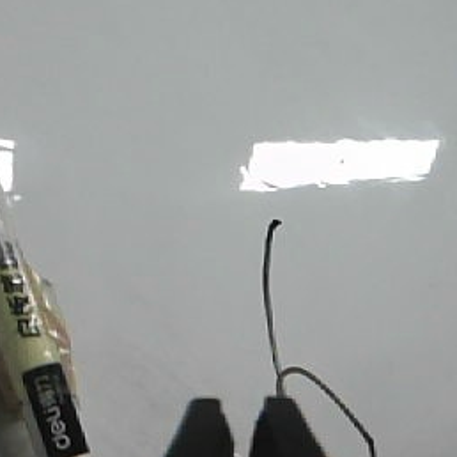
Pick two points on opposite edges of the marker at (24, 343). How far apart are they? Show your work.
Real span ≈ 1.7 cm
Endpoints: (0, 352), (54, 333)
Span in pixels = √((54 - 0)² + (352 - 333)²) = 57 px
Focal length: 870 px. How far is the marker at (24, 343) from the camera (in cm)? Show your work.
Depth = focal length × real span / span in pixels = 870 × 1.7 / 57 = 25.9 cm
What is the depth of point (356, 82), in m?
0.489
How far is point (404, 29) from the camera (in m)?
0.549
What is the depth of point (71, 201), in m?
0.333
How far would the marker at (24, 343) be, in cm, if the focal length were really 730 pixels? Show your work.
Depth = focal length × real span / span in pixels = 730 × 1.7 / 57 = 21.8 cm
